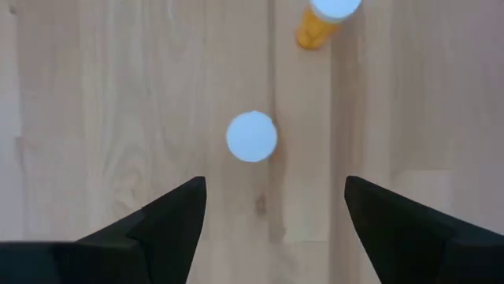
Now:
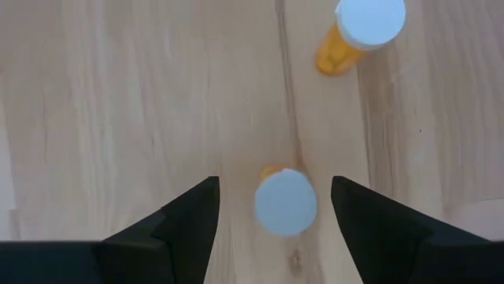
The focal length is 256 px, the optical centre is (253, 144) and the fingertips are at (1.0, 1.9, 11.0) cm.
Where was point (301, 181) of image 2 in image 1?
[266, 121]
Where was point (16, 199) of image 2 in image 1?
[22, 127]
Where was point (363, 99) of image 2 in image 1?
[333, 73]
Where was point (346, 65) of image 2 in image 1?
[321, 40]
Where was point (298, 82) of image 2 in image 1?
[279, 52]
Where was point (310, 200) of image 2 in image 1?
[272, 136]
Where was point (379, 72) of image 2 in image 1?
[349, 49]
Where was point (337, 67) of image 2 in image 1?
[313, 42]
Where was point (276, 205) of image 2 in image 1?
[244, 137]
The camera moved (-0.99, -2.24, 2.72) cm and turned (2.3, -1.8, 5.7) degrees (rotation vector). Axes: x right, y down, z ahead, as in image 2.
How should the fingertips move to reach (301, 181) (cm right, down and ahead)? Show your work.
Match in image 1: (266, 121)
Lens distortion: small
Without the rotation = (266, 121) rotated by (-2.3, 1.8, -5.7) degrees = (272, 130)
Disparity in y = 130 - 181 = -51 px
Pixels from centre = 130 - 144 = -14 px
Depth = (focal length × move down - pixels from centre × move ahead) / disparity = (256 × (-2.24) - (-14) × 2.72) / (-51) = (-573.44 - (-38.08)) / (-51) = -535.36 / (-51) = 10.5 cm
Right of the camera = (x - centre x) × depth / focal length = (301 - 253) × 10.5 / 256 = 2.0 cm
Down from the camera = (y - centre y) × depth / focal length = (181 - 144) × 10.5 / 256 = 1.5 cm
Offset = (right, down, depth) - fingertips = (2.0, 1.5, 10.5) - (1.0, 1.9, 11.0) = (1.0, -0.4, -0.5) cm
Would the fingertips close on that exact spot? yes
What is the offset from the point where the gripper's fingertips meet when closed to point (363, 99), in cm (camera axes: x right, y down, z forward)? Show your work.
Match in image 1: (333, 73)
Lens distortion: small
Without the rotation = (333, 73) rotated by (-2.3, 1.8, -5.7) degrees = (334, 75)
Disparity in x = 334 - 363 = -29 px
Pixels from centre = 334 - 253 = 81 px
Depth = (focal length × move right - pixels from centre × move ahead) / disparity = (256 × (-0.99) - 81 × 2.72) / (-29) = (-253.44 - 220.32) / (-29) = -473.76 / (-29) = 16.3 cm
Right of the camera = (x - centre x) × depth / focal length = (363 - 253) × 16.3 / 256 = 7.0 cm
Down from the camera = (y - centre y) × depth / focal length = (99 - 144) × 16.3 / 256 = -2.9 cm
Offset = (right, down, depth) - fingertips = (7.0, -2.9, 16.3) - (1.0, 1.9, 11.0) = (6.0, -4.8, 5.3) cm
Would the fingertips close on that exact spot? no
